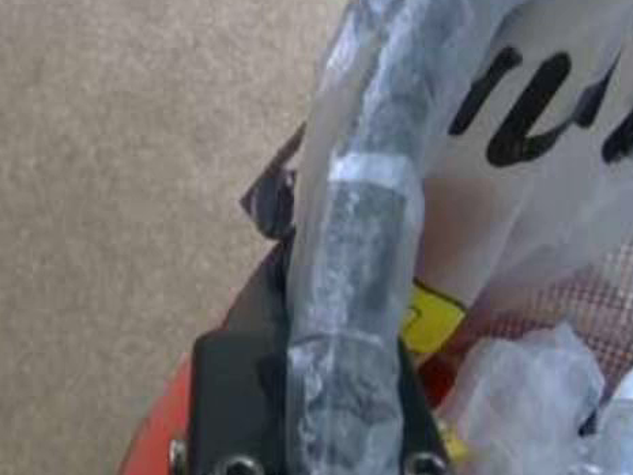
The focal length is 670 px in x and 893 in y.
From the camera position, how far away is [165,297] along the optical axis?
508mm

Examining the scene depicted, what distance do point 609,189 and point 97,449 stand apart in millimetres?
353

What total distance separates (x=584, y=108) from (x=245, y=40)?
0.555 metres

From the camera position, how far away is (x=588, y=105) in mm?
155

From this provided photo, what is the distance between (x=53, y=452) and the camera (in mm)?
419

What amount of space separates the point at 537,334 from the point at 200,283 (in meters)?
0.330

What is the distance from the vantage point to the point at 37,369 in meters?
0.439

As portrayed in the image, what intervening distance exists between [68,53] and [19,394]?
0.253m

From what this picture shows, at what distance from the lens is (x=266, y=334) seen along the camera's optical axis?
12.3 cm

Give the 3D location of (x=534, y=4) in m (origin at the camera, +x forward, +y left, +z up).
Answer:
(0.127, -0.038, 0.031)

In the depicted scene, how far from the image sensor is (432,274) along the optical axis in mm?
186

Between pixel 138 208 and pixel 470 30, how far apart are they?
0.462m

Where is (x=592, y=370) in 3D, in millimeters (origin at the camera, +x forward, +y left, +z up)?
(234, -91, -34)

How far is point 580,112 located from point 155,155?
457 mm

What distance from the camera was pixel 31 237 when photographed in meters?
0.483

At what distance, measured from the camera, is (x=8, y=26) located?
565 mm

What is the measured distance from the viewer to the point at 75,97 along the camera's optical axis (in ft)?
1.834

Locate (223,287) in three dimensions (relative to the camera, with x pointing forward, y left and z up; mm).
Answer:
(533, 75, -30)
